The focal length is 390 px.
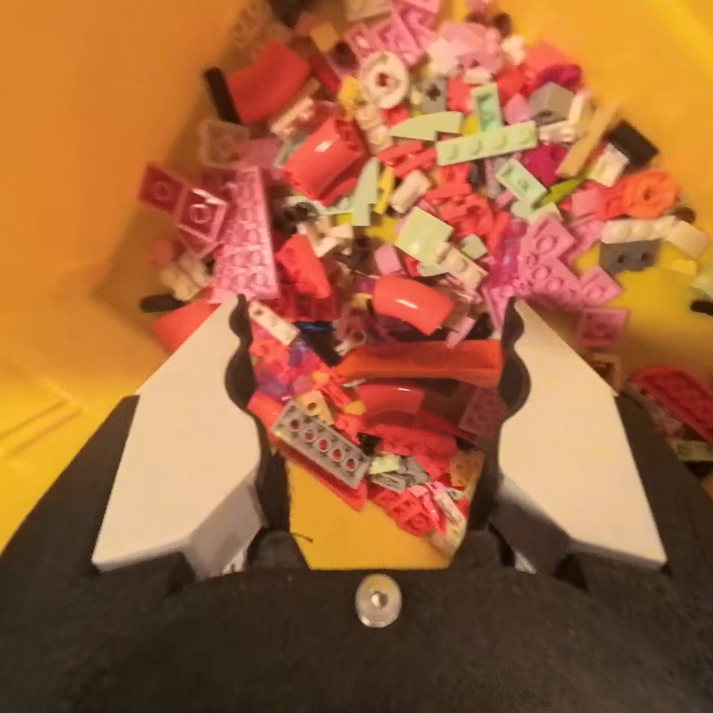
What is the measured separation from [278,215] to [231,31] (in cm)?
6.2

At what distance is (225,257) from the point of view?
0.513 feet

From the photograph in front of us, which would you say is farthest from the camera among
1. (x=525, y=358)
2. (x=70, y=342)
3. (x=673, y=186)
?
(x=70, y=342)

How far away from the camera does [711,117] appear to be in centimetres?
9.1

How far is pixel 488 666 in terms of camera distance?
0.046 metres

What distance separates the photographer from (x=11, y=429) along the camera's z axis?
0.129m

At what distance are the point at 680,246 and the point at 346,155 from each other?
0.123 metres

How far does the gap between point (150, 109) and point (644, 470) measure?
0.174 meters

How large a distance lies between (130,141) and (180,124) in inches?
0.80

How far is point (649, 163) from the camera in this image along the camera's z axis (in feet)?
0.395

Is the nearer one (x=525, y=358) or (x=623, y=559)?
(x=623, y=559)

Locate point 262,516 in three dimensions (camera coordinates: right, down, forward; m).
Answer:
(-0.017, 0.029, 0.075)

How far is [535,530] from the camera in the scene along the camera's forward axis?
66 mm

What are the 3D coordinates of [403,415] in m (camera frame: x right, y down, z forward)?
(0.022, 0.025, 0.175)

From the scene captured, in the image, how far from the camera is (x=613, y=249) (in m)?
0.132

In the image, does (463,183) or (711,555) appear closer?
(711,555)

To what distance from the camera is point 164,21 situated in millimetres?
112
